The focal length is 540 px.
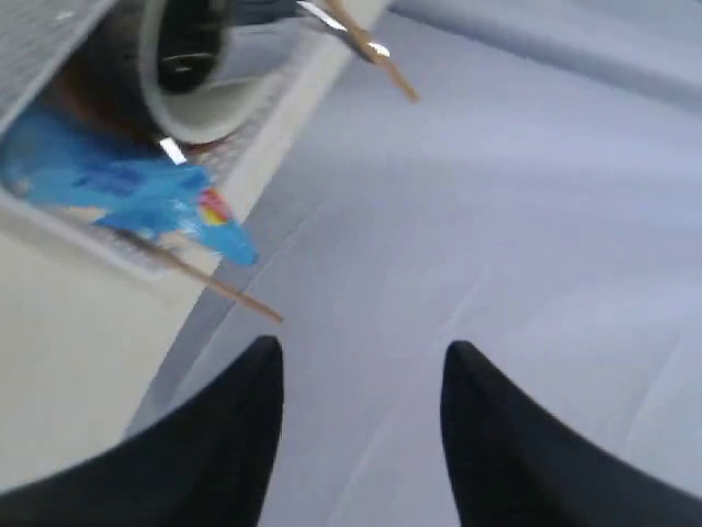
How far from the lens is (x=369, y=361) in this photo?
72.1 centimetres

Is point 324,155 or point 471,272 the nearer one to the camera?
point 471,272

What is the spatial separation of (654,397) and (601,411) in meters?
0.057

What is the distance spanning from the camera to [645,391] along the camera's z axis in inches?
23.76

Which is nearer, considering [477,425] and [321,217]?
[477,425]

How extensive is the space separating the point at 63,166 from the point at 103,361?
287 mm

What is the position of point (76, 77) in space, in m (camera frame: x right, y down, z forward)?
(-0.137, -0.083, 0.273)

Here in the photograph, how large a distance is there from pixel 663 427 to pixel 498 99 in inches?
20.01

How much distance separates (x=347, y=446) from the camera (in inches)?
26.60

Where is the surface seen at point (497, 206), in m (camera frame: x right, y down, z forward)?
(0.211, -0.052, 0.777)

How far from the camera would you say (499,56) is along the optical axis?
88.6 centimetres

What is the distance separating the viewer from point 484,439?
0.078 meters

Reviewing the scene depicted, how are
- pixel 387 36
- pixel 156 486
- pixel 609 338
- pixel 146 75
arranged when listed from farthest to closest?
pixel 387 36 → pixel 609 338 → pixel 146 75 → pixel 156 486

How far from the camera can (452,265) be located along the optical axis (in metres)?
0.752

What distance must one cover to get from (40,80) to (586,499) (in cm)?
23.6

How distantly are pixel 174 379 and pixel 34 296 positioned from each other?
0.445 m

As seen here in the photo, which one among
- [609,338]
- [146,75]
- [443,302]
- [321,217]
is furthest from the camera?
[321,217]

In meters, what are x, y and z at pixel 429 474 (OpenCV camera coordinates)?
(0.092, 0.270, 0.637)

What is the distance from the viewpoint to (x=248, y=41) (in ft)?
0.925

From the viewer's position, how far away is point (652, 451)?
575 mm

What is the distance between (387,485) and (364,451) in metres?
0.047

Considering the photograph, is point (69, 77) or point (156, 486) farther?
point (69, 77)

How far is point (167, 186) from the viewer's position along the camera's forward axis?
0.250 m
